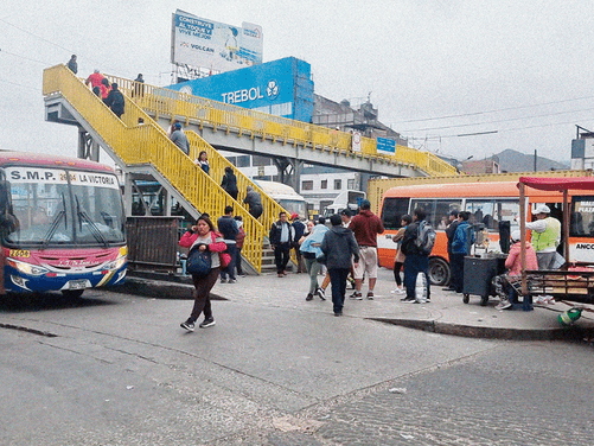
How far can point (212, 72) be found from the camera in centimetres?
4888

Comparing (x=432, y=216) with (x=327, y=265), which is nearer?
(x=327, y=265)

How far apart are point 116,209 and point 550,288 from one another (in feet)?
26.1

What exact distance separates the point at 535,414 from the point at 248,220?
1040 cm

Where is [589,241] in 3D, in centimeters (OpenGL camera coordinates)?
(622, -39, -1236)

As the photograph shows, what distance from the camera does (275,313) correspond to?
31.1ft

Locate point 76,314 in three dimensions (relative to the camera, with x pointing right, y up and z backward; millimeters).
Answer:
(-3603, -1504, -9947)

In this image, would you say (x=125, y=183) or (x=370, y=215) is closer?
(x=370, y=215)

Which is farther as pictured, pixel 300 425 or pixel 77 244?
pixel 77 244

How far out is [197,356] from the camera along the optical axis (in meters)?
6.71

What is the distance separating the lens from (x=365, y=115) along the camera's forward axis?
68.6 metres

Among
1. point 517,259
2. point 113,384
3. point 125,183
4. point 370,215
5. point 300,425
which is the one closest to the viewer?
point 300,425

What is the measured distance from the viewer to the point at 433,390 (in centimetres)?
559

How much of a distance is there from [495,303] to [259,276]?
5.80 meters

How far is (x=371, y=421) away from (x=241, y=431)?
1025 mm

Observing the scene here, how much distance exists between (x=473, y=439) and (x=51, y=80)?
21.3 meters

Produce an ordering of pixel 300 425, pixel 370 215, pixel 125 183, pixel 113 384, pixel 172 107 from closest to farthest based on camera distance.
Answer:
pixel 300 425 < pixel 113 384 < pixel 370 215 < pixel 125 183 < pixel 172 107

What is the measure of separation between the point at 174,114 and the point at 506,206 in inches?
586

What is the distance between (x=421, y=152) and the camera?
119 feet

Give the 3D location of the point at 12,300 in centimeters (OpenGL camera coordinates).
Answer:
(-558, -153, -1200)

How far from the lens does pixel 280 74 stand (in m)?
39.3

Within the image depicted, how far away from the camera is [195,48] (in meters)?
46.9

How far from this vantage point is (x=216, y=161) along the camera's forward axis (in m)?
16.6
